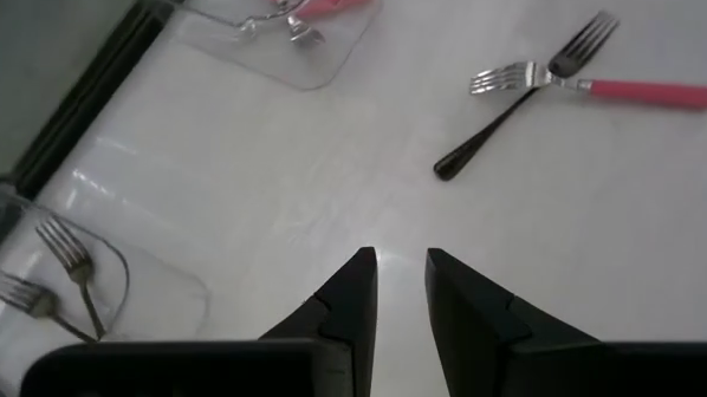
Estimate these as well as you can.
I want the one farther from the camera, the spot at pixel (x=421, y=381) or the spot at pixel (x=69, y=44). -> spot at pixel (x=69, y=44)
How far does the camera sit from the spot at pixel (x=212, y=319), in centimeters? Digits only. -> 35.8
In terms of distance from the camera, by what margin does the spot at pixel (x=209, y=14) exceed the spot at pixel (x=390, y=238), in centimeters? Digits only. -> 12.1
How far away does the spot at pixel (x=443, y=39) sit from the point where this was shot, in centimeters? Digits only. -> 38.5
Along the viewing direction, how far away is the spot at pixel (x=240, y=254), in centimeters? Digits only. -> 37.5
